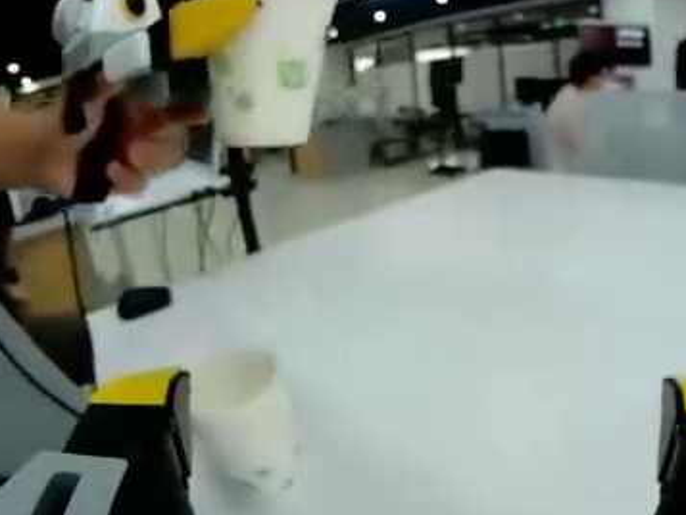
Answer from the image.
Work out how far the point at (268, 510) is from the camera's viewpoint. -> roughly 255 millimeters
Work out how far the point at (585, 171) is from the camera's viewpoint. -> roughly 1012 millimeters
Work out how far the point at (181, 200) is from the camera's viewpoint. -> roughly 671 millimeters
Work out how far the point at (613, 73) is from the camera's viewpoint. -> roughly 2291 millimeters
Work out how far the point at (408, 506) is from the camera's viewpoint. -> roughly 244 millimeters
